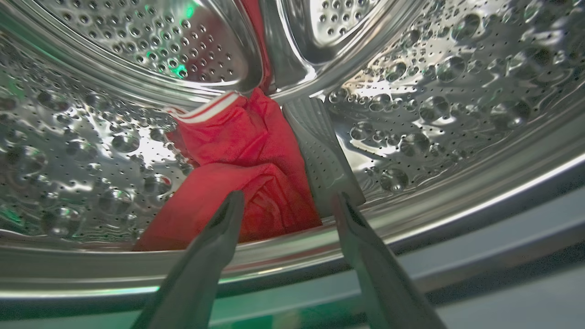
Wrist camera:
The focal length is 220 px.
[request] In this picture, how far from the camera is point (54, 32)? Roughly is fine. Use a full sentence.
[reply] The estimated depth of point (54, 32) from the camera is 9 inches.
